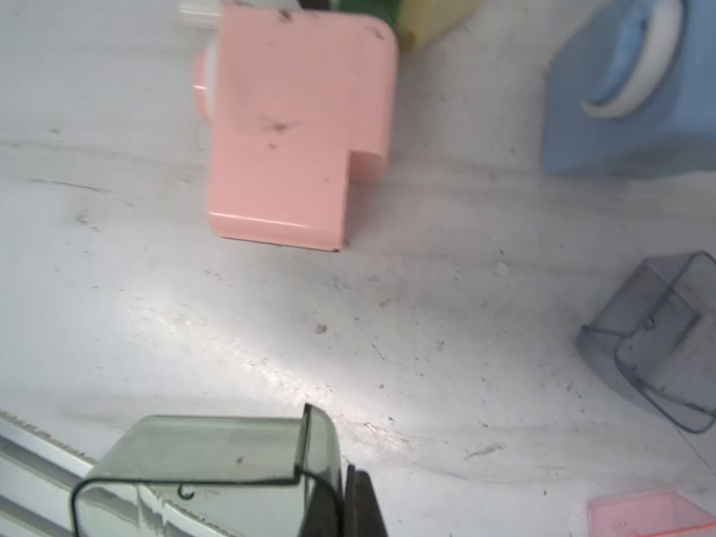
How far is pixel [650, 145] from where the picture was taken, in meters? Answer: 0.125 m from the camera.
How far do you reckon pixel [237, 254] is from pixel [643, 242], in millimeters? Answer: I'd say 204 mm.
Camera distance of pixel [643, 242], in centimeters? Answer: Somewhere near 18.9 cm.
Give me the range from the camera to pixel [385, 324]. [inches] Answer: It's roughly 7.3 in from the lens.
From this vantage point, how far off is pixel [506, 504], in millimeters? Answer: Approximately 194 mm.
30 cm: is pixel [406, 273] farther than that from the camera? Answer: no
